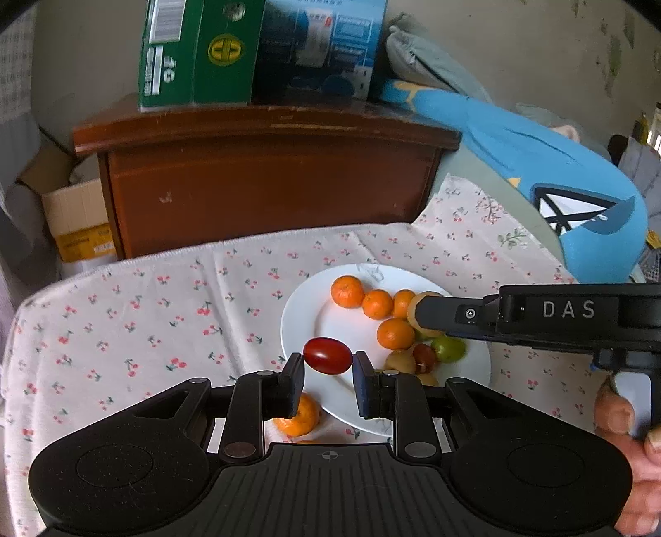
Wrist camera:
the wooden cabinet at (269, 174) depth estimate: 32.7 centimetres
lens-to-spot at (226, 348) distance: 25.0 centimetres
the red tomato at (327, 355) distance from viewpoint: 14.4 centimetres
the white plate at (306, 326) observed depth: 27.1 centimetres
